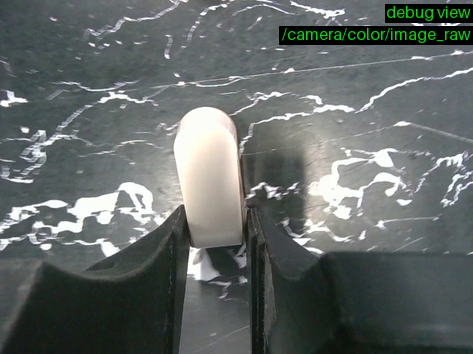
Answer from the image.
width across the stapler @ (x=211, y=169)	0.023 m
